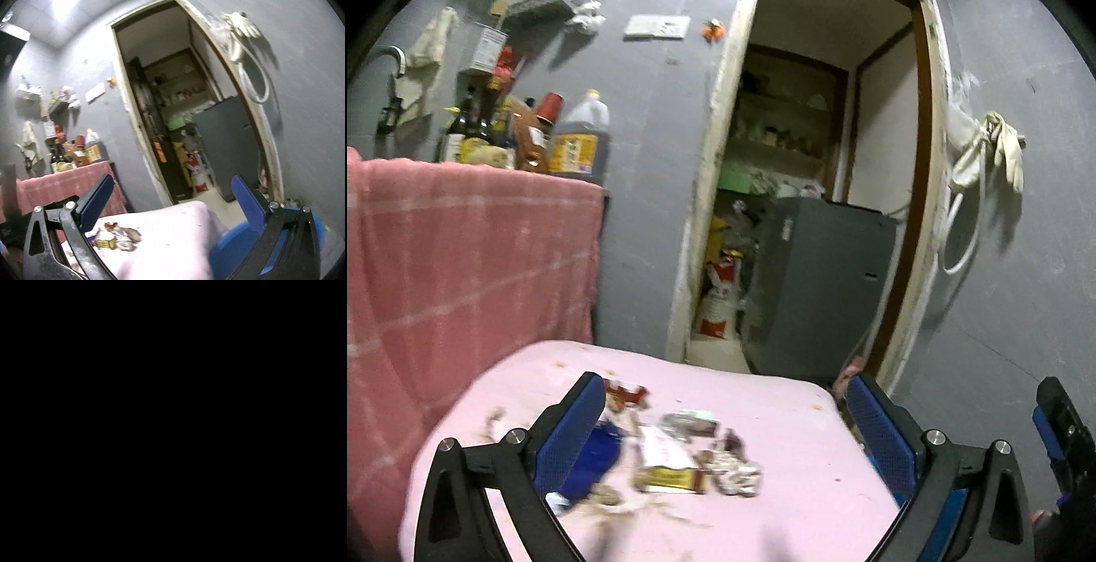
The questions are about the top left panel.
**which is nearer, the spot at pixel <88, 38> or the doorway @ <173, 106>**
spot at pixel <88, 38>

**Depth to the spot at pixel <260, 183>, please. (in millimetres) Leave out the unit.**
979

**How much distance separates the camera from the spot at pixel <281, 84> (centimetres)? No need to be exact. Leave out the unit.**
49

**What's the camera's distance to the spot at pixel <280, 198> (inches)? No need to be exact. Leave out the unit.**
26

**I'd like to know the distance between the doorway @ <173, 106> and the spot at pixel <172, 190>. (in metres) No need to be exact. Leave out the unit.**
1.45

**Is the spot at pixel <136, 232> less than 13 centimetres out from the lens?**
No

